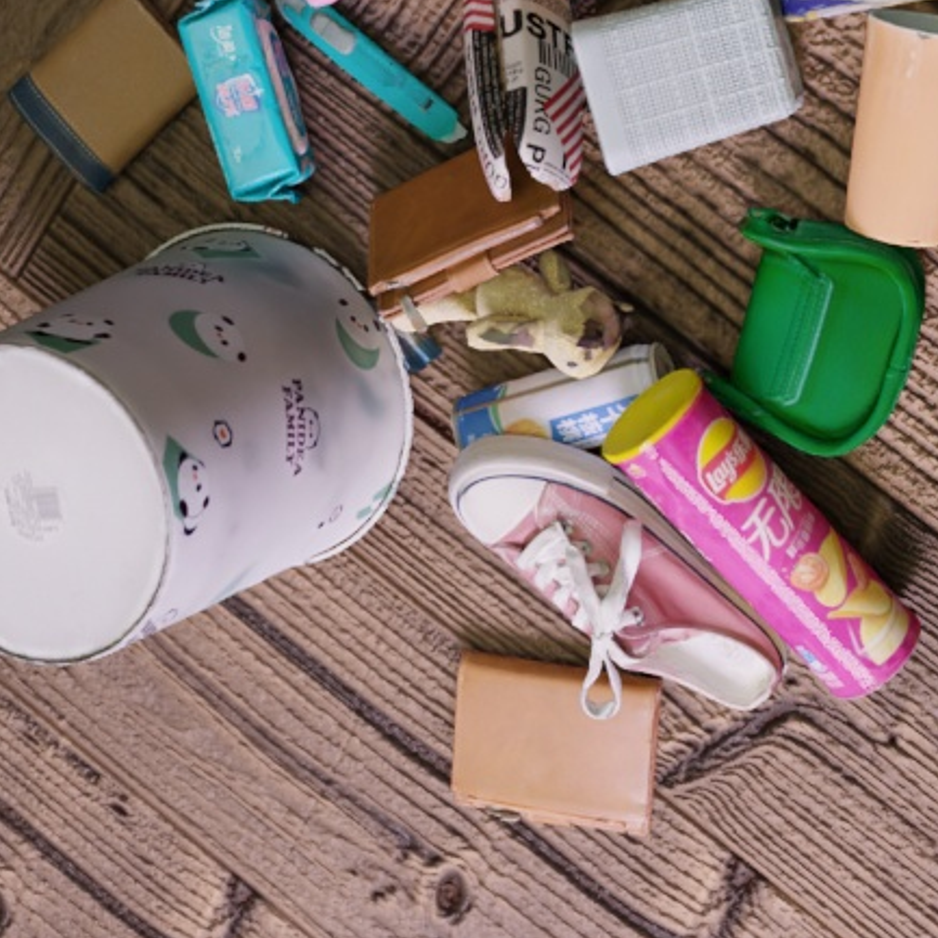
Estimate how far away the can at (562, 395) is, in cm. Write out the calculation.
Endpoints: (453, 432), (674, 366)
Physical span ≈ 14.2 cm
Apparent span = √((674 - 453)² + (432 - 366)²) = 231 px
Focal length ≈ 1990 px
Distance from the camera = focal length × physical span / apparent span = 1990 × 14.2 / 231 = 122.3 cm
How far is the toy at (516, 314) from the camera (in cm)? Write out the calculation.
Endpoints: (381, 312), (610, 358)
Physical span ≈ 14.1 cm
Apparent span = √((610 - 381)² + (358 - 312)²) = 234 px
Distance from the camera = focal length × physical span / apparent span = 1990 × 14.1 / 234 = 119.9 cm
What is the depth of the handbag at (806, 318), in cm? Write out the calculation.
Endpoints: (842, 225), (793, 448)
Physical span ≈ 13.3 cm
Apparent span = √((842 - 793)² + (448 - 225)²) = 228 px
Distance from the camera = focal length × physical span / apparent span = 1990 × 13.3 / 228 = 116.1 cm
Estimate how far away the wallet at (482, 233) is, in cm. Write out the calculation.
Endpoints: (368, 291), (566, 195)
Physical span ≈ 13.1 cm
Apparent span = √((566 - 368)² + (291 - 195)²) = 220 px
Distance from the camera = focal length × physical span / apparent span = 1990 × 13.1 / 220 = 118.5 cm
